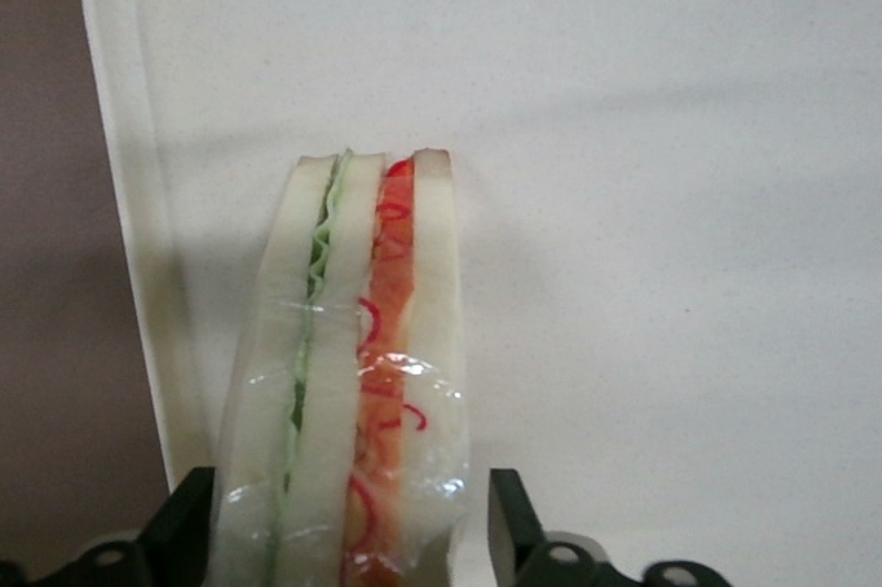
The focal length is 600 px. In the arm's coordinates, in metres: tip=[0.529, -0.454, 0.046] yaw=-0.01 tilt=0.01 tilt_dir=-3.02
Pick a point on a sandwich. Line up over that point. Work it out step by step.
Sandwich: pixel (353, 430)
Going straight down, the gripper lands at: (359, 489)
Error right in the picture ≈ 0.002 m
Error up in the picture ≈ 0.028 m
Picture right, in the arm's axes = (cos(yaw), sin(yaw)) = (cos(-0.01), sin(-0.01)) = (1.000, -0.010)
Picture up, in the arm's axes = (-sin(yaw), cos(yaw)) = (0.010, 1.000)
Move = error right × picture right + error up × picture up = 0.002 × (1.000, -0.010) + 0.028 × (0.010, 1.000) = (0.002, 0.028) m
New position = tip + move = (0.529, -0.454) + (0.002, 0.028) = (0.531, -0.426) m
Distance to move = √(0.002² + 0.028²) = 0.028 m
Lined up to begin with (within 0.02 m)? 0.028 ≥ 0.02, so no
